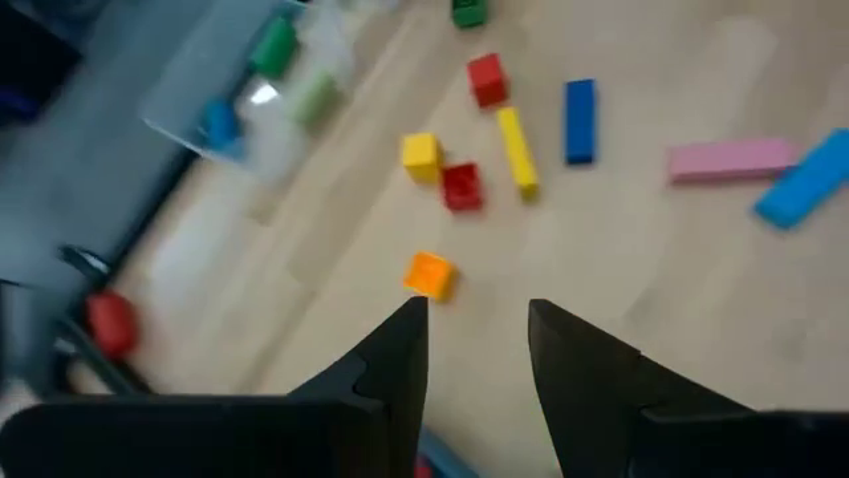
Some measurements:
Name the object, the long yellow block seen at x=518, y=148 or the red block seen at x=487, y=79, that is farther from the gripper's fingertips. The red block.
Which is farther from the fingertips of the gripper in this image, the yellow cube seen at x=419, y=148 or the small orange block seen at x=429, y=278? The yellow cube.
